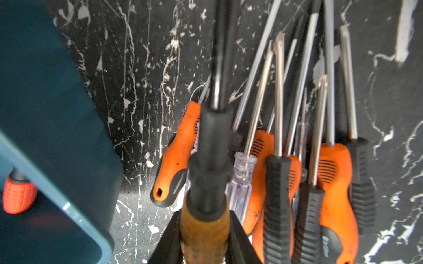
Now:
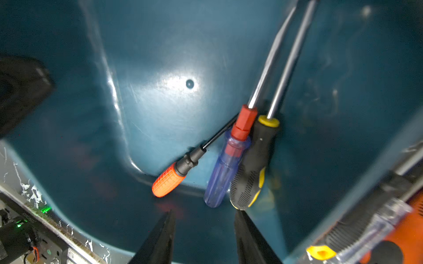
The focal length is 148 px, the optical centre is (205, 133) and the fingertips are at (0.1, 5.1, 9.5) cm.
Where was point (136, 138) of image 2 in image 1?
out of view
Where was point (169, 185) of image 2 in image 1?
[14, 198]
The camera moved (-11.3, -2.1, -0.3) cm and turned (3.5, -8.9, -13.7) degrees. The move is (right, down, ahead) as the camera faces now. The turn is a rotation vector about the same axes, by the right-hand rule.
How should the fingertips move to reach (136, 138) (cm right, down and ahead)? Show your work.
Same point in image 1: out of view, so can't triangulate
Depth by eye ≈ 13.9 cm
Right of the camera = (x − centre x) × depth / focal length = (136 − 205) × 13.9 / 148 = -6.5 cm
Down from the camera = (y − centre y) × depth / focal length = (138 − 133) × 13.9 / 148 = 0.5 cm
Offset = (right, down, depth) − fingertips = (-6.5, 0.5, 13.9) − (0.1, 5.1, 9.5) = (-6.6, -4.6, 4.4) cm
If I closed now, would that point be between the fingertips? no
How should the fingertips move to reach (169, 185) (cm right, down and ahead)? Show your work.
Same point in image 1: (14, 198)
Lens distortion: small
Corrected for the turn = (14, 198) rotated by (-3.5, 8.9, 13.7) degrees = (54, 159)
Shift in x = 54 − 169 = -115 px
Pixels from centre = 54 − 205 = -151 px
Depth = (focal length × move right − pixels from centre × move ahead) / shift = (148 × (-11.3) − (-151) × (-0.3)) / (-115) = (-1672.4 − 45.3) / (-115) = -1717.7 / (-115) = 14.9 cm
Right of the camera ≈ -3.7 cm
Down from the camera ≈ 4.9 cm
Offset = (right, down, depth) − fingertips = (-3.7, 4.9, 14.9) − (0.1, 5.1, 9.5) = (-3.8, -0.2, 5.4) cm
If I closed now, would that point be between the fingertips? no
